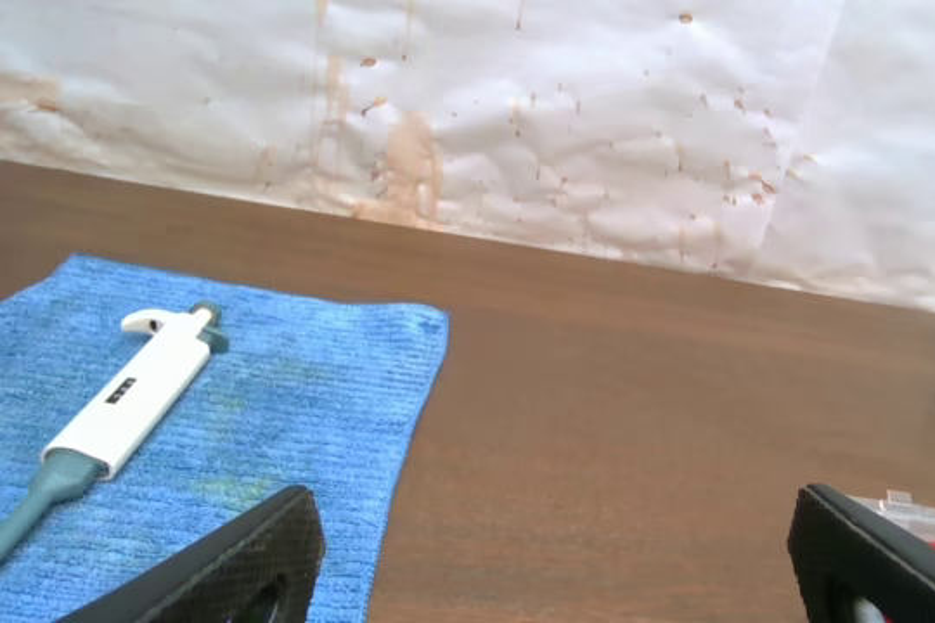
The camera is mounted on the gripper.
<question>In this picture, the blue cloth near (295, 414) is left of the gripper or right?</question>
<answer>Left</answer>
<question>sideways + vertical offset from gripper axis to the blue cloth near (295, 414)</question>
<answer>16.2 cm to the left / 13.1 cm down</answer>
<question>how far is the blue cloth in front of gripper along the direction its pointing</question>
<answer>About 19.4 cm</answer>
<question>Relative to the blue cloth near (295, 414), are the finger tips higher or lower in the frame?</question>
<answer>Lower</answer>
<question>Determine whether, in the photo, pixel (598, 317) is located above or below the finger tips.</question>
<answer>Above</answer>
